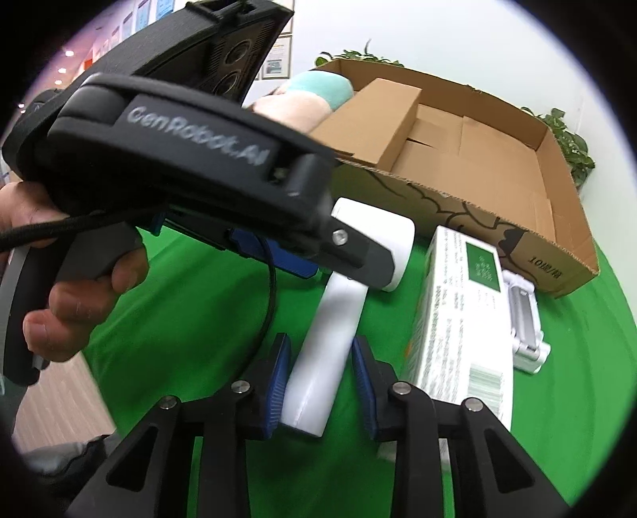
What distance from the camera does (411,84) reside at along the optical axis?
340 mm

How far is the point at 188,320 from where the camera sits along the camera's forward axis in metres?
0.155

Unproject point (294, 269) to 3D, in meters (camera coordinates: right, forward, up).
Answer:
(-0.016, 0.152, 0.003)

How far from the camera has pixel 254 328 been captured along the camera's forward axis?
15.6 centimetres

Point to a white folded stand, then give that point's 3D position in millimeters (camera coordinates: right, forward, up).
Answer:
[526,331], at (162, 137, -44)

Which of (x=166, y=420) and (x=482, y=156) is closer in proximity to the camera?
(x=166, y=420)

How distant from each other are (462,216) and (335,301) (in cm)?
13.8

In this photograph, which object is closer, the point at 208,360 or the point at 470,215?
the point at 208,360

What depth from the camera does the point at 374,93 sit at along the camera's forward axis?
0.269 meters

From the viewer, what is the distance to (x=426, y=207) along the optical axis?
19.4 cm

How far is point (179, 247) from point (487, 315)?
0.840 feet

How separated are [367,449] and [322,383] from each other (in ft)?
0.166

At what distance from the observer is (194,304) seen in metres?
0.165

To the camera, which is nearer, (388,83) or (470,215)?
(470,215)

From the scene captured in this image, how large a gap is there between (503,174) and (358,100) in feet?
0.795

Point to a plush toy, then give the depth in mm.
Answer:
[311, 100], 224 mm

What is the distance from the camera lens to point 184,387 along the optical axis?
12.3 cm

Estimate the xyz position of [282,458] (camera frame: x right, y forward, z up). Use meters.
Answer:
(-0.020, 0.102, -0.098)

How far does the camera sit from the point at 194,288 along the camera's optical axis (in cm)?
17.5
